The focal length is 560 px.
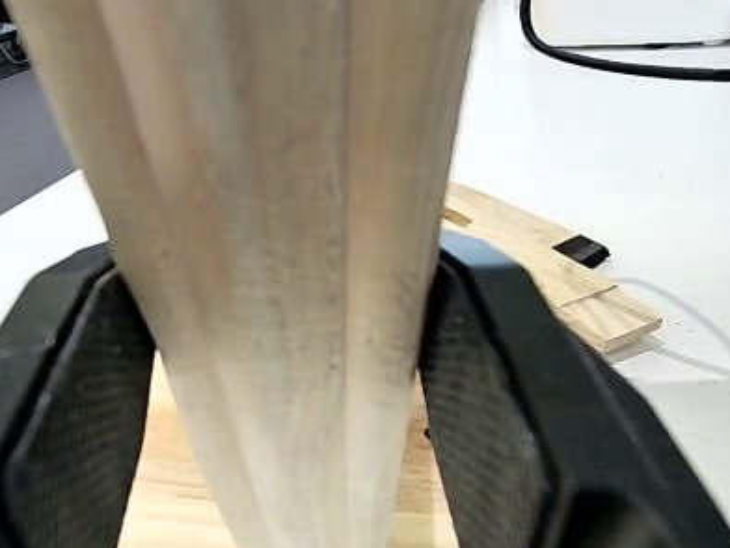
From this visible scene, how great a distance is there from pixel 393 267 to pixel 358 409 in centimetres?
3.0

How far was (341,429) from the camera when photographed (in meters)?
0.094

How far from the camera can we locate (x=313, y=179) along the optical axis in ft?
0.199

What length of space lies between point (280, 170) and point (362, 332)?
1.07 inches

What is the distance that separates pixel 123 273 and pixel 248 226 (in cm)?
2.1

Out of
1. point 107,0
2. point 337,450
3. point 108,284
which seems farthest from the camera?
point 337,450

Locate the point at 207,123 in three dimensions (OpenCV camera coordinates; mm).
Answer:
(-16, -16, 56)

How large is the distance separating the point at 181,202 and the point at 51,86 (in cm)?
1.8

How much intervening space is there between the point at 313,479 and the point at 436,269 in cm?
5.2

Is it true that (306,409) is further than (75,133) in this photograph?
Yes

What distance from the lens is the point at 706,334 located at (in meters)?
0.297

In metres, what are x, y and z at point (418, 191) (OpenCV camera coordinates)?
(0.006, -0.009, 0.064)

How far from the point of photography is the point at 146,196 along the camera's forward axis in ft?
0.204

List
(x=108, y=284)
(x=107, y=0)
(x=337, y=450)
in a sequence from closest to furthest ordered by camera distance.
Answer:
(x=107, y=0), (x=108, y=284), (x=337, y=450)

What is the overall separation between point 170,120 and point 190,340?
0.034m

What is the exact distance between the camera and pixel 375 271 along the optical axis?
0.070 m

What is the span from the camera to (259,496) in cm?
11.1

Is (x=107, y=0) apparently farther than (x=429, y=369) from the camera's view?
No

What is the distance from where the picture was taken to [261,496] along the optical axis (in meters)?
0.111

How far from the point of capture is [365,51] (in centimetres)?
5.4

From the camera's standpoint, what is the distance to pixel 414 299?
2.94 inches

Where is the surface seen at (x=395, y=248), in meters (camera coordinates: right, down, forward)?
(0.004, -0.003, 0.068)

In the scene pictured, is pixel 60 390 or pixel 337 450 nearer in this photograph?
pixel 60 390
